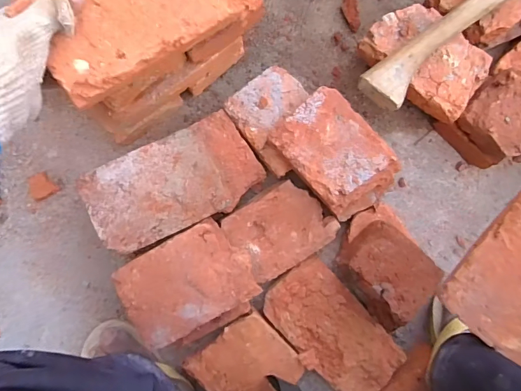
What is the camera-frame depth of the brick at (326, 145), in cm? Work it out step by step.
Opposite edges: (295, 109), (378, 199)
True size across the line of sight: about 16.1 cm
Size in the image = sqrt((378 - 295)^2 + (199 - 109)^2) = 122 px
Focal length: about 400 px
Distance from the camera = focal length * true size / size in the image = 400 * 16.1 / 122 = 52.8 cm
